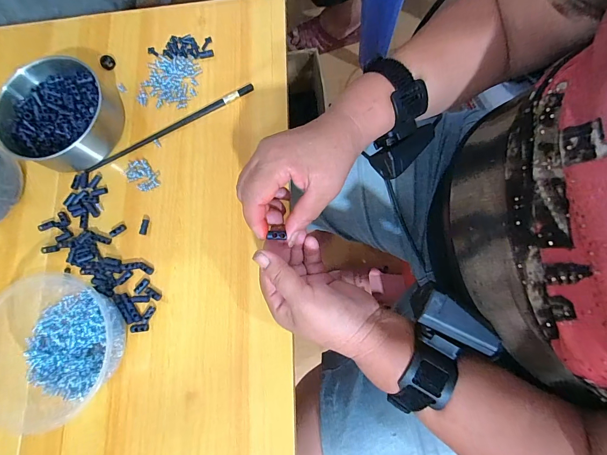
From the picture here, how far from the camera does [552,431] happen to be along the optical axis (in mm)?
217

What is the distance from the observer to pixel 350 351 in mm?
254

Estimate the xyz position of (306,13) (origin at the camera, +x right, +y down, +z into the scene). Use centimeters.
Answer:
(1.0, -66.5, 101.0)

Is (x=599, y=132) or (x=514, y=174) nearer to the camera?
(x=599, y=132)

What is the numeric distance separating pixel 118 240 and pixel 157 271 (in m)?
0.062

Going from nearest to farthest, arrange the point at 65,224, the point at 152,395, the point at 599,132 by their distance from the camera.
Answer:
the point at 599,132
the point at 152,395
the point at 65,224

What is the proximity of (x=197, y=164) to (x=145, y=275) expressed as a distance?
142 millimetres

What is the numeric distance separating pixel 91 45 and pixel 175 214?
277 mm

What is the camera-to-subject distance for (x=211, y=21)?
0.432 meters

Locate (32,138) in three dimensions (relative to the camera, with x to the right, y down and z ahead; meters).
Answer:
(-0.321, -0.105, 0.385)

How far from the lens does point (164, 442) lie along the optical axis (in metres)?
0.331

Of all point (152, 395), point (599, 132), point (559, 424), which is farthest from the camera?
point (152, 395)

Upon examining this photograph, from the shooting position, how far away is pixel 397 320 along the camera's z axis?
0.894ft

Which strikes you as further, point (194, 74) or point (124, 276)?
point (194, 74)

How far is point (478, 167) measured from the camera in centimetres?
28.1

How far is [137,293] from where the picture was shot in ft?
1.184

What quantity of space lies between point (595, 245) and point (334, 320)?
6.59 inches

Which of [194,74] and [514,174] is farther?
[194,74]

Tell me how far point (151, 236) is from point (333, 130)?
24.7 cm

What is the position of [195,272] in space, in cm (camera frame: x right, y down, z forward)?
(-12.1, 5.0, 36.5)

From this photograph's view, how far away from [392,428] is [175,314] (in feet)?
0.850

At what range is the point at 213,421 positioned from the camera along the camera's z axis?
33.3cm

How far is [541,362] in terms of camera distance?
0.837ft
